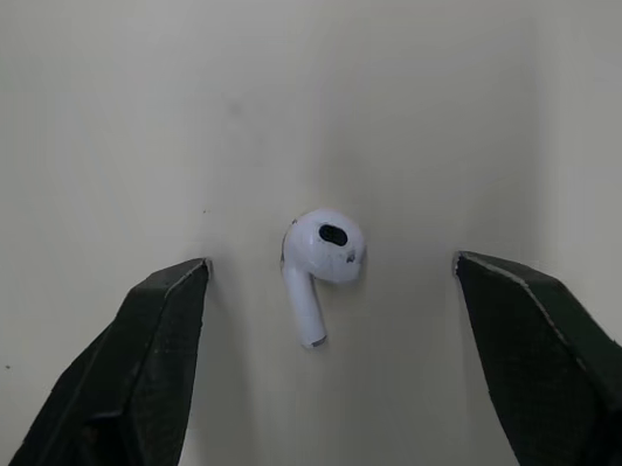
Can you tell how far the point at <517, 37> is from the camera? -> 9.8 cm
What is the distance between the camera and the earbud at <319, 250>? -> 9.7 cm
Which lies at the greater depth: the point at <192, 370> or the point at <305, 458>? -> the point at <305, 458>
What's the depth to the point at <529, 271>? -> 8.4 cm
